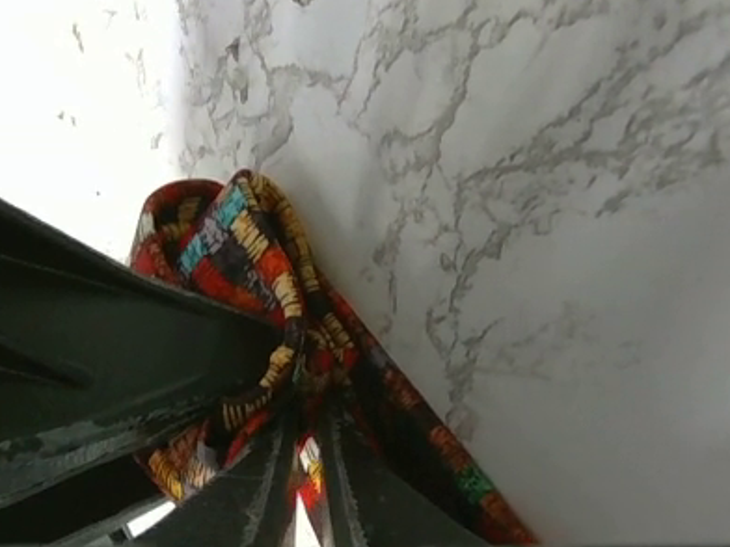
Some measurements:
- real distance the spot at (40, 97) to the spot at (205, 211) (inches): 6.3
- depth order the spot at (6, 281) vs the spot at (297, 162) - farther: spot at (297, 162)
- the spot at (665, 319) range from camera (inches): 3.5
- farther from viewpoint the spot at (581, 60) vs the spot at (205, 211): spot at (205, 211)
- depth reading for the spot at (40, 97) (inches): 10.9
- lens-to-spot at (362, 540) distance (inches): 3.1
